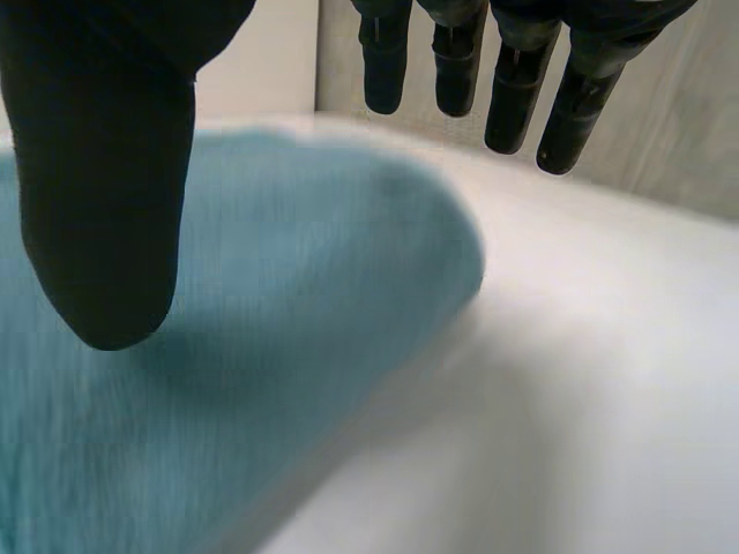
Query: Nearer to camera: pixel (445, 149), or pixel (637, 232)?
Result: pixel (637, 232)
Query: is pixel (732, 256) more distant from the lens than pixel (479, 84)
True or false?
Result: false
Query: Camera distance of pixel (512, 169), in inches?
Result: 24.0 inches
Query: Checking: how far is pixel (732, 256) from pixel (680, 34), in inches?
Result: 9.4 inches
Query: Between pixel (565, 226) and pixel (479, 84), what's the distance, in inches?
Result: 10.7 inches
